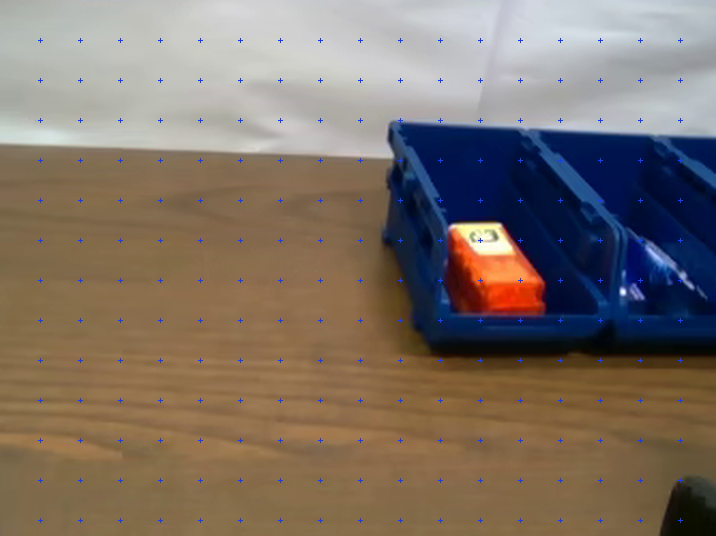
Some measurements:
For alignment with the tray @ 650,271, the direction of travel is right.
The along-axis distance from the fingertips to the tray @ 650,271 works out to 32.4 centimetres.
